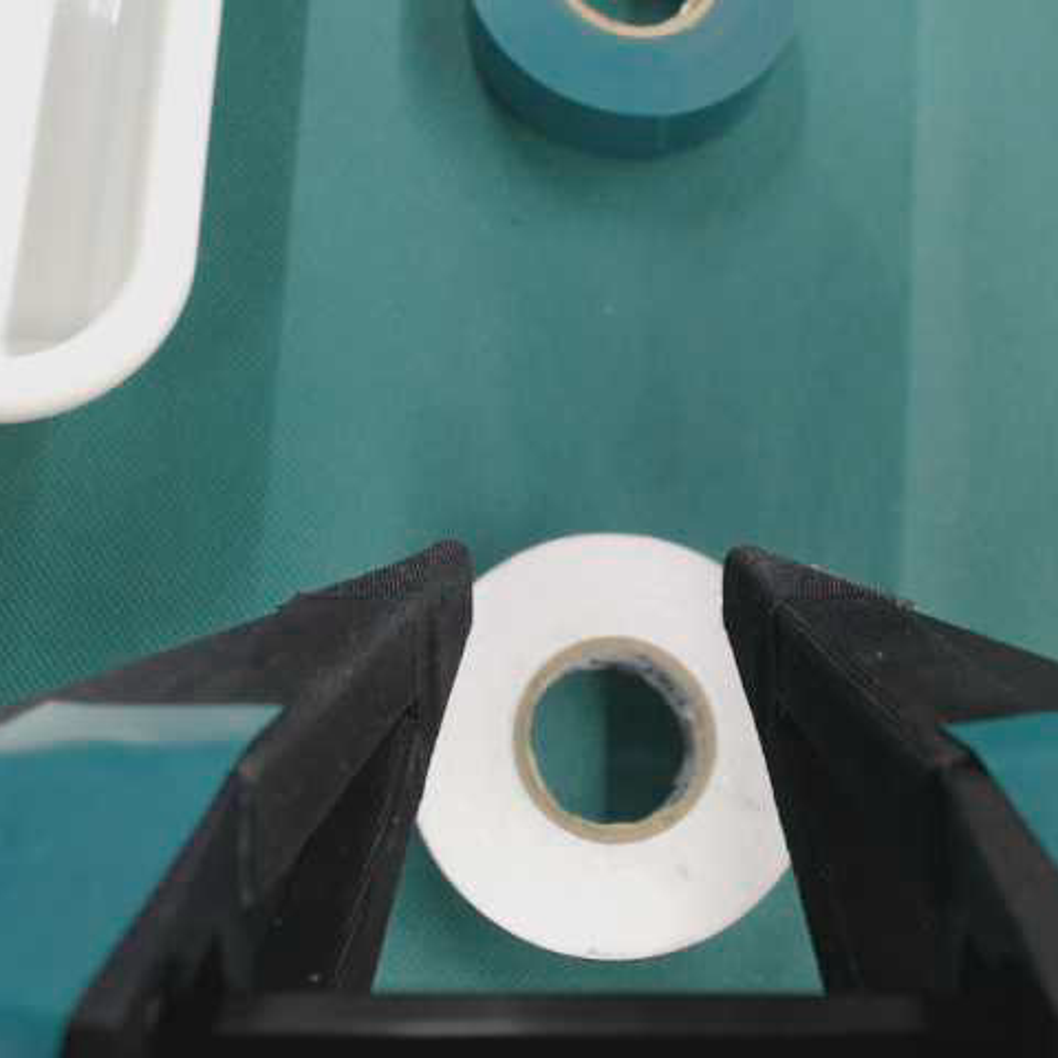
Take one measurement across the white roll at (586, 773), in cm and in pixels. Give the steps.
True size ~ 7.5 cm
Opposite edges: (534, 547), (630, 957)
Apparent size = sqrt((630 - 534)**2 + (957 - 547)**2) = 421 px
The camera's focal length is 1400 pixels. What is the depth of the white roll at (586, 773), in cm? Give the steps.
Distance from the camera = focal length * true size / apparent size = 1400 * 7.5 / 421 = 24.9 cm
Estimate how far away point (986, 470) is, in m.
0.293
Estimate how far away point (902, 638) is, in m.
0.118
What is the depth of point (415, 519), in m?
0.279
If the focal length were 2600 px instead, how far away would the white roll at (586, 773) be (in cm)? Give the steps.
Distance from the camera = focal length * true size / apparent size = 2600 * 7.5 / 421 = 46.3 cm
